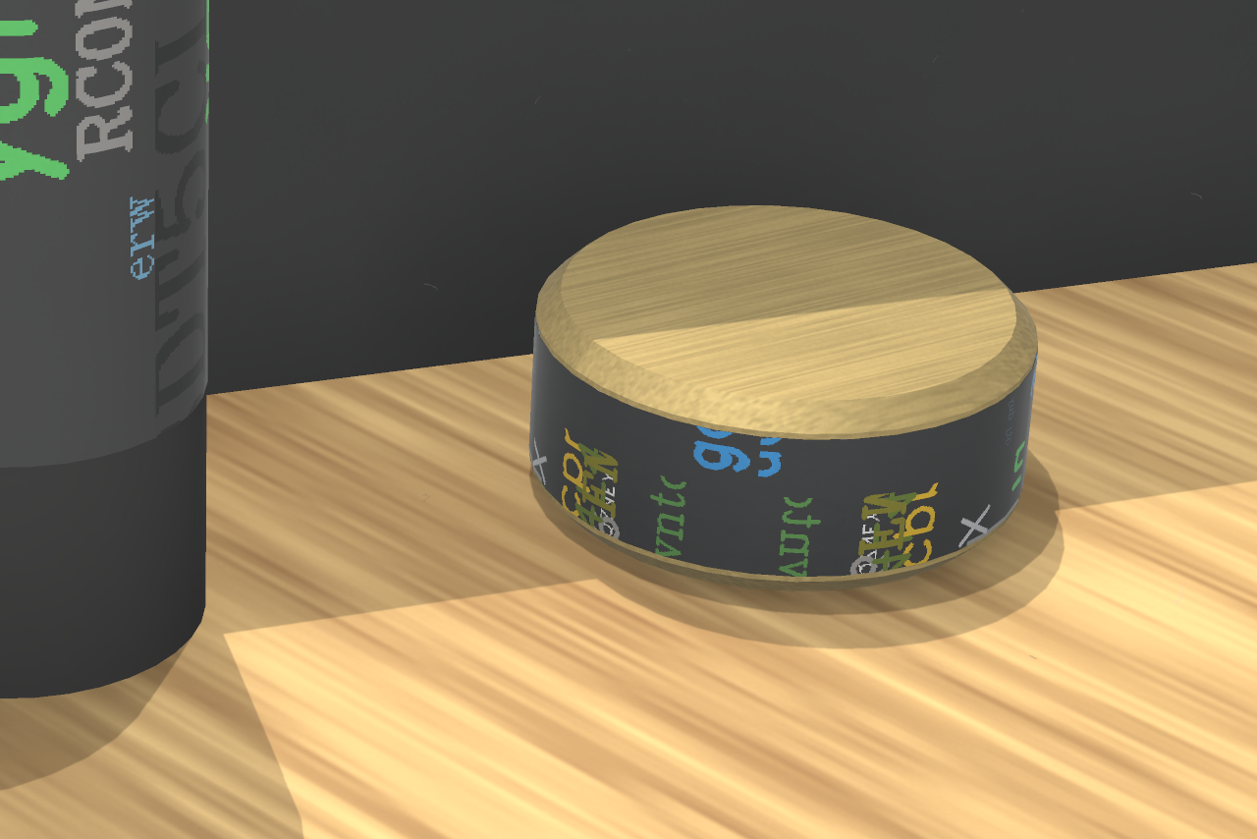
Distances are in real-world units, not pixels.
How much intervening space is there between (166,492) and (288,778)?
0.050m

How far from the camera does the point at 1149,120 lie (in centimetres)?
75.8

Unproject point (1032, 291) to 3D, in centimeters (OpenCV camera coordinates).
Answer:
(7.7, -2.5, 76.5)

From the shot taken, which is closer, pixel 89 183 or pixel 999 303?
pixel 89 183

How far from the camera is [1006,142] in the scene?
0.748 metres

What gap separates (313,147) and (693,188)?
7.4 centimetres

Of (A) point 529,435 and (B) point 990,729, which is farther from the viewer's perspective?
(A) point 529,435

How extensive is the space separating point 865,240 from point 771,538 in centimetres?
7.4

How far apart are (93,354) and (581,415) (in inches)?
3.81

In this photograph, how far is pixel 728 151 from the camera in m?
0.726

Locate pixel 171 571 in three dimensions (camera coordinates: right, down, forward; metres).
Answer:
(-0.071, 0.024, 0.619)

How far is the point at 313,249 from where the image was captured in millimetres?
703

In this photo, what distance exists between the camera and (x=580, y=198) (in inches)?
28.29

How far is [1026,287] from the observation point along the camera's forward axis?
76.4cm

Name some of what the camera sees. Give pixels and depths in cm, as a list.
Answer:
- can (781, 397): 64.0 cm

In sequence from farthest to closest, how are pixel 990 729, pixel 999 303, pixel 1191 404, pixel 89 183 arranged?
pixel 1191 404 > pixel 999 303 > pixel 990 729 > pixel 89 183

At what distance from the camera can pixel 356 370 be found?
71.7 centimetres

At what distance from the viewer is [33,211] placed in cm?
57.6
